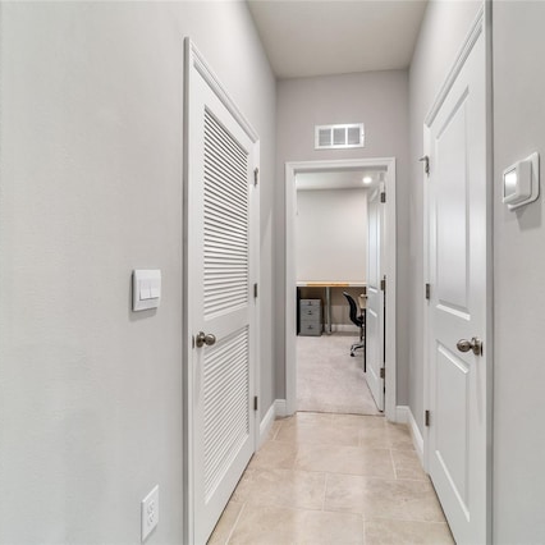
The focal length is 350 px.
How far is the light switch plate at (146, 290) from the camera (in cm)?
106.5
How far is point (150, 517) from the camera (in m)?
1.099
